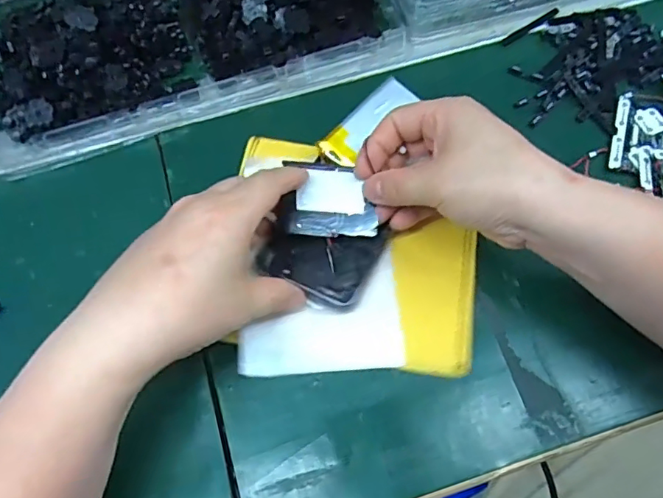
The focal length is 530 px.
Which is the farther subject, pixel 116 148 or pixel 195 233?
pixel 116 148

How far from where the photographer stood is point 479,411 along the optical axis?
311mm

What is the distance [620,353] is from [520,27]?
267 mm

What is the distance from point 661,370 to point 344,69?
0.309 m

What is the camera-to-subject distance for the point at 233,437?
1.025 ft

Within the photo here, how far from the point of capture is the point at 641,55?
0.412 meters

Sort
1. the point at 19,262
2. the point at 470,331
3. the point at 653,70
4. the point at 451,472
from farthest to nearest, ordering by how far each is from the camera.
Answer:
the point at 653,70 → the point at 19,262 → the point at 470,331 → the point at 451,472

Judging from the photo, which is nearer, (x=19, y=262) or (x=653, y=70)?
(x=19, y=262)

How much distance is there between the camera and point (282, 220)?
0.342 m

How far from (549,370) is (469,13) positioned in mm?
283

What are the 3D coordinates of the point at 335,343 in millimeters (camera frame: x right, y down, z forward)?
(3, 60, 334)

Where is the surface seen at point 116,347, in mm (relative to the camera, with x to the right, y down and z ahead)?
(-97, 44, 236)

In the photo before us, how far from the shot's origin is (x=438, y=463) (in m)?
0.305

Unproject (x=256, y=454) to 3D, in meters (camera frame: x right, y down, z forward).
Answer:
(-0.044, 0.120, 0.309)

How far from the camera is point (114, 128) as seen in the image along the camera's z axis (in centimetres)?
40.5

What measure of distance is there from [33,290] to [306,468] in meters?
0.221

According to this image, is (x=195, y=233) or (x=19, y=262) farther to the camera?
(x=19, y=262)

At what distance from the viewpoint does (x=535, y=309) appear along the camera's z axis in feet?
1.117

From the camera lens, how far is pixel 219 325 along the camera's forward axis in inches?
10.49

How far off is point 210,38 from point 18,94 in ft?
0.491

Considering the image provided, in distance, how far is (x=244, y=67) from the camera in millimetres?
420

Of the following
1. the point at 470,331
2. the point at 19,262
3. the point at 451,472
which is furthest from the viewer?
the point at 19,262

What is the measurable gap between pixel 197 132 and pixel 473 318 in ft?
0.817
